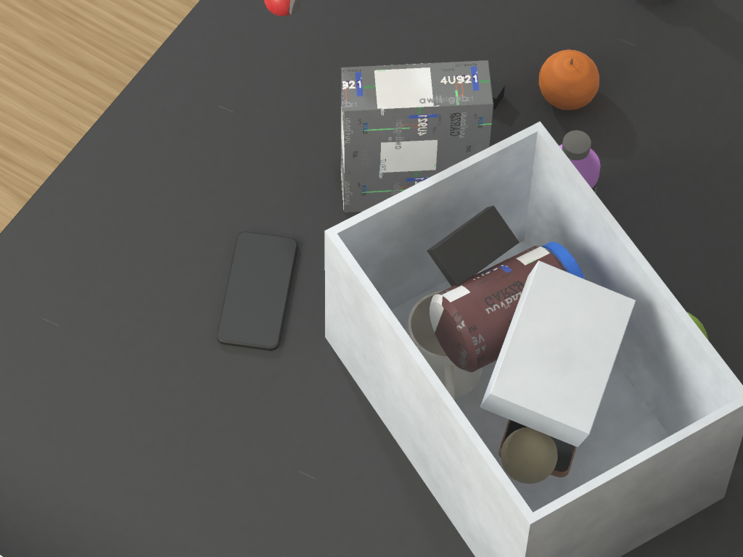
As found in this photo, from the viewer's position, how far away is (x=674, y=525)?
105.73 inches

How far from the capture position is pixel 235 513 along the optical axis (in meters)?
2.688

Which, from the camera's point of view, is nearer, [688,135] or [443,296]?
[443,296]

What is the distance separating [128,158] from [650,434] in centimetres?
66.7

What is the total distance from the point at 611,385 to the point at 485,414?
14.0 cm

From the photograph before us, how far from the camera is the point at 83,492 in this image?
2697 mm

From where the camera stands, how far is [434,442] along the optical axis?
2.606m

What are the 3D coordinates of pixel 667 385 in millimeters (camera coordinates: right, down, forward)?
(307, 111, 2676)

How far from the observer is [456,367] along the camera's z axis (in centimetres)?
269.4

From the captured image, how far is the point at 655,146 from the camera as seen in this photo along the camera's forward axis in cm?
292.7

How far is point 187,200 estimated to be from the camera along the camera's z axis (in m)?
2.882

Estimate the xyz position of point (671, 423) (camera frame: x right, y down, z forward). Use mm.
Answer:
(316, 153, 2715)

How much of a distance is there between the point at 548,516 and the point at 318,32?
78.4 cm

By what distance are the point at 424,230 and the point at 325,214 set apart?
201 millimetres

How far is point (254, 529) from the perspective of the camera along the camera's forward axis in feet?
8.786

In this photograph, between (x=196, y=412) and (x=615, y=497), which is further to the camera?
(x=196, y=412)

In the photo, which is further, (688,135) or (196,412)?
(688,135)

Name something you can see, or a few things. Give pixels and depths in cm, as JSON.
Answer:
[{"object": "ball", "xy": [529, 455], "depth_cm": 255.9}]
